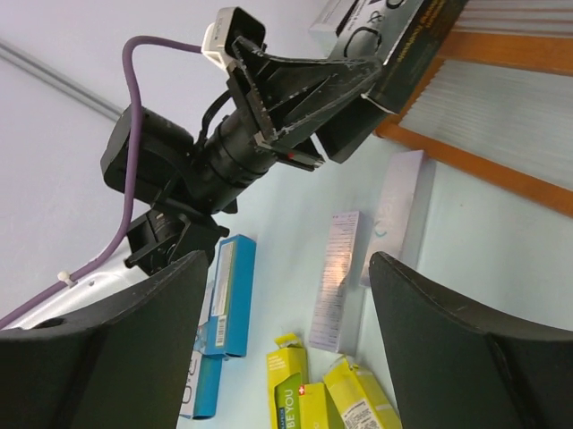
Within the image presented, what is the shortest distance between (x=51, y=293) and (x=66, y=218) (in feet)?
1.857

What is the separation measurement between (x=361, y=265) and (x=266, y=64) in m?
0.256

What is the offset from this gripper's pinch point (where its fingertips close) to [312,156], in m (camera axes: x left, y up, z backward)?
(-0.018, 0.064, -0.129)

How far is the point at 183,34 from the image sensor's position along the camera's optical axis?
0.601 m

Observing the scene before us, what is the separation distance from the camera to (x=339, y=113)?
27.6 cm

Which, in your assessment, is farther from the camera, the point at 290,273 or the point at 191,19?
the point at 191,19

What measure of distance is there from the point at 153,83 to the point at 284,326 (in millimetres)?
584

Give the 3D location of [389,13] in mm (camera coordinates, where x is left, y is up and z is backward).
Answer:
(-62, 128, -219)

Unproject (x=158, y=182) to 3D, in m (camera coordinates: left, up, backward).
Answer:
(0.113, 0.029, -0.299)

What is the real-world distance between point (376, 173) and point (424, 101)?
0.116m

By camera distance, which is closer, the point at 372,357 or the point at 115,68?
the point at 372,357

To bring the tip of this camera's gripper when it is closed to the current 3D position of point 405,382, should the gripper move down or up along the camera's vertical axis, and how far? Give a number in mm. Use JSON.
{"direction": "down", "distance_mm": 33}

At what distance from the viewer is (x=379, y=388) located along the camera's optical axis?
35.6 centimetres

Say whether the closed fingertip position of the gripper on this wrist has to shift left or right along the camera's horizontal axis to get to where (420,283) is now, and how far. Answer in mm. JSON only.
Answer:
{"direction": "right", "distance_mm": 39}

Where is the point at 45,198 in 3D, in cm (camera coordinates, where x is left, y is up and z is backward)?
(54.2, 3.9, -76.5)

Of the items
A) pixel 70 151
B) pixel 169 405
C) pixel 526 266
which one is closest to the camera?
pixel 169 405

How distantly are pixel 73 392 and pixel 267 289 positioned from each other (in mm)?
485

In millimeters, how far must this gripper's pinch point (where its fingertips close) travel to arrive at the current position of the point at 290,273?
376

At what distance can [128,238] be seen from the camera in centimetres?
33.3

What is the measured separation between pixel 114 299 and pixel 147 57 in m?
0.709

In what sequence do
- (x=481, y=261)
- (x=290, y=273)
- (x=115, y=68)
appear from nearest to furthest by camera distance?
(x=481, y=261) < (x=290, y=273) < (x=115, y=68)

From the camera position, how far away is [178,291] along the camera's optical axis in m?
0.111

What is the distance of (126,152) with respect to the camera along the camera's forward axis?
26.6 cm

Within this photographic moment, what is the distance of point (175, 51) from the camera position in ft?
2.110

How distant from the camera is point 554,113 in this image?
13.67 inches

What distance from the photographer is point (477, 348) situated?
0.063 metres

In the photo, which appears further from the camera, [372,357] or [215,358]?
[215,358]
